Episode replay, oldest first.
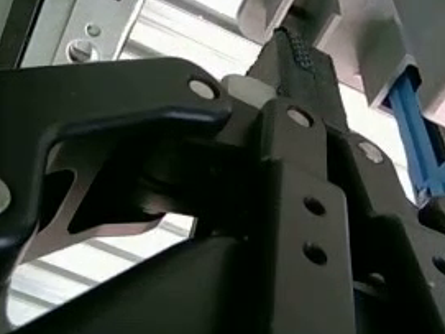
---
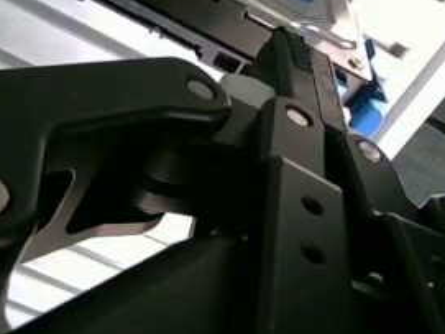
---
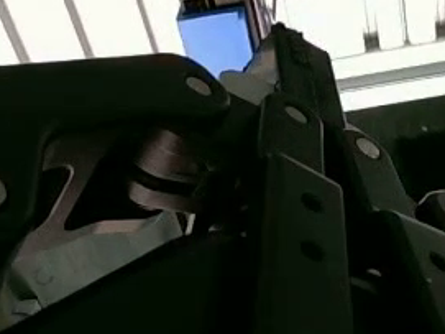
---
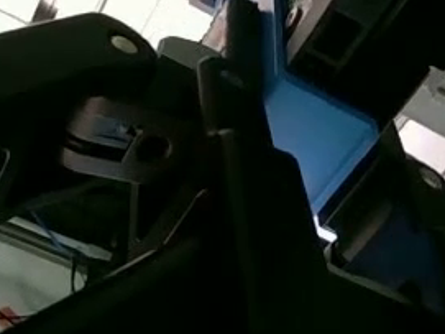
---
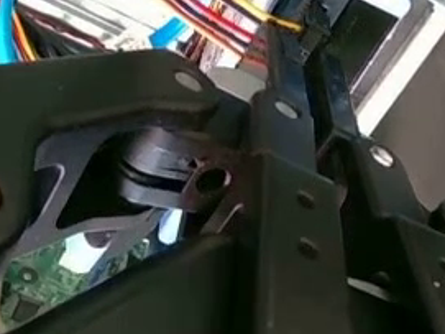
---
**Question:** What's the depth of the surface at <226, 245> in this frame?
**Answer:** 9.0 centimeters

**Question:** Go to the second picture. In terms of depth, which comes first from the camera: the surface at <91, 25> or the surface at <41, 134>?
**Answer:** The surface at <41, 134>

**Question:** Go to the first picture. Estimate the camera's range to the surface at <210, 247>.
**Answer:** 8.9 centimeters

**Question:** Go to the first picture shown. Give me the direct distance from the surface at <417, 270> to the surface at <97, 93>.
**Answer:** 5.4 centimeters

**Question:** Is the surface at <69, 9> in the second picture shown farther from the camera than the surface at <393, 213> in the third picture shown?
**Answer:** Yes

